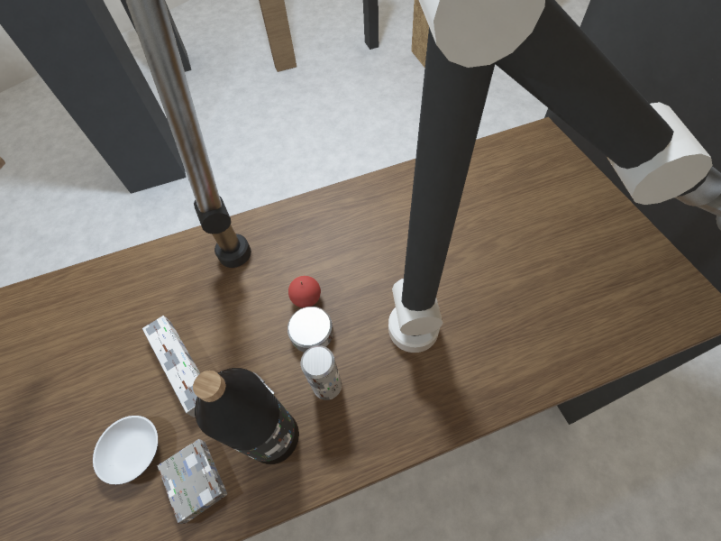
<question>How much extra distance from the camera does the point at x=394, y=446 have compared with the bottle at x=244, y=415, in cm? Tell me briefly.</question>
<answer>About 20.8 centimeters.</answer>
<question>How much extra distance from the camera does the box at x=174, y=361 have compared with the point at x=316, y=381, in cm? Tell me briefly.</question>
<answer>About 11.3 centimeters.</answer>
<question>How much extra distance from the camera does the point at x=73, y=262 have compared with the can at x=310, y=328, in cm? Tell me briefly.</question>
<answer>About 126.7 centimeters.</answer>
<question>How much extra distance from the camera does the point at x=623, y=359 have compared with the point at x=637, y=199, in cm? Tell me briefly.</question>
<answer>About 29.9 centimeters.</answer>
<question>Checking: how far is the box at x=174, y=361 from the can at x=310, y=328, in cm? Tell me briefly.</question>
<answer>roughly 25.3 centimeters</answer>
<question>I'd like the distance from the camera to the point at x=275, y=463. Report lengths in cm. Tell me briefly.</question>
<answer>67.3 centimeters, roughly.</answer>
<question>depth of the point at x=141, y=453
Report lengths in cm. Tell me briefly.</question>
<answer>69.7 centimeters.</answer>
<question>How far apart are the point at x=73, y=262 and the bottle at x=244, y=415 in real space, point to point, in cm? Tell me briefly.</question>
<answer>Approximately 203.3 centimeters.</answer>
